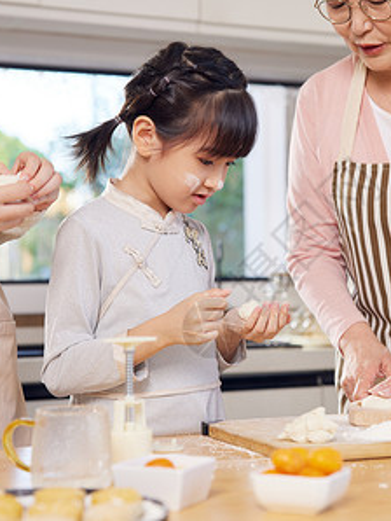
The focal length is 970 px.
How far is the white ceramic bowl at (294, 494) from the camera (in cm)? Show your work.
Endpoints: (250, 487), (350, 482)
True size ≈ 9.7 cm
Size in pixels = sqrt((350 - 250)^2 + (487 - 482)^2) = 100 px
Depth = focal length * true size / size in pixels = 970 * 9.7 / 100 = 94.1 cm
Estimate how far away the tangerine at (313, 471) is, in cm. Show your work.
Endpoints: (300, 472), (327, 474)
True size ≈ 2.7 cm
Size in pixels = sqrt((327 - 300)^2 + (474 - 472)^2) = 27 px
Depth = focal length * true size / size in pixels = 970 * 2.7 / 27 = 97.0 cm
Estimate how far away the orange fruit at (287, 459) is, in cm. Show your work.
Endpoints: (270, 458), (307, 458)
True size ≈ 3.7 cm
Size in pixels = 307 - 270 = 37 px
Depth = focal length * true size / size in pixels = 970 * 3.7 / 37 = 97.0 cm
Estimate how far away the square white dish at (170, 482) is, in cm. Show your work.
Endpoints: (112, 477), (214, 477)
True size ≈ 10.3 cm
Size in pixels = 214 - 112 = 102 px
Depth = focal length * true size / size in pixels = 970 * 10.3 / 102 = 98.0 cm
